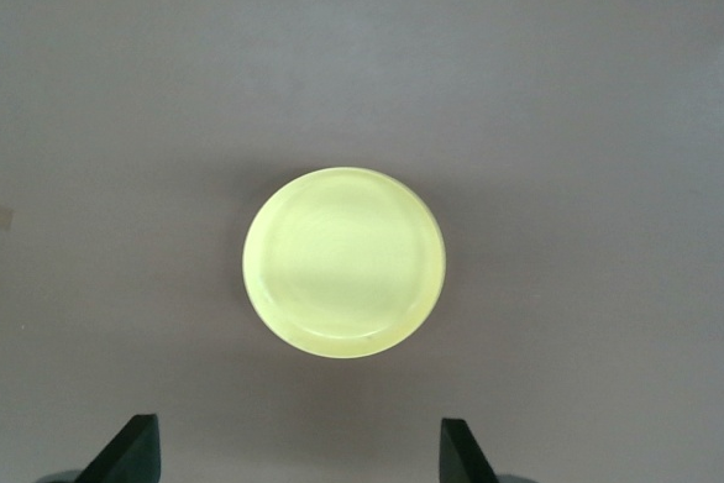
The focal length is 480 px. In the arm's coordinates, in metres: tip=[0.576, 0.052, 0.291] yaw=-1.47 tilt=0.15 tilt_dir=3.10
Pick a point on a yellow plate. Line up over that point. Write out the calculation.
Yellow plate: pixel (345, 255)
Where the gripper would land: (327, 234)
Gap right in the image ≈ 0.017 m
Gap up in the image ≈ -0.021 m
Image right, in the arm's axes = (cos(yaw), sin(yaw)) = (cos(-1.47), sin(-1.47)) = (0.101, -0.995)
Image up, in the arm's axes = (-sin(yaw), cos(yaw)) = (0.995, 0.101)
Move = gap right × image right + gap up × image up = 0.017 × (0.101, -0.995) + (-0.021) × (0.995, 0.101) = (-0.019, -0.019) m
New position = tip + move = (0.576, 0.052) + (-0.019, -0.019) = (0.557, 0.033) m
Distance to move = √((-0.019)² + (-0.019)²) = 0.027 m
Lined up to begin with (within 0.02 m)? 0.027 ≥ 0.02, so no
